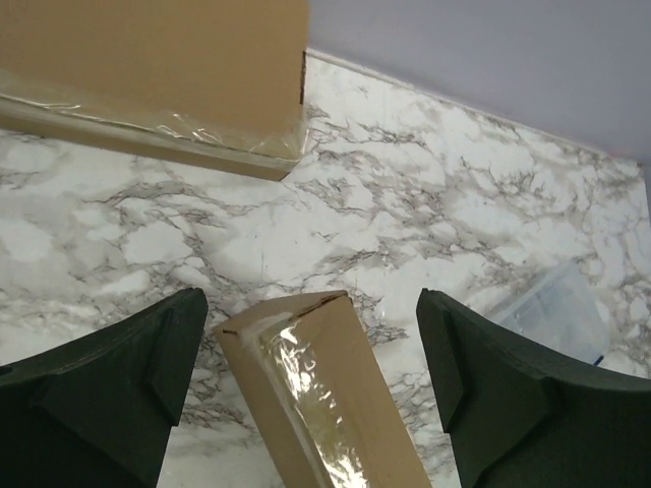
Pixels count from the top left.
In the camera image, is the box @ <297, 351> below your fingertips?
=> yes
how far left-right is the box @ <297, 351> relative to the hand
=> left by 0.4 in
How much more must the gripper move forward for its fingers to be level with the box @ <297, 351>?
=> 0.6 in
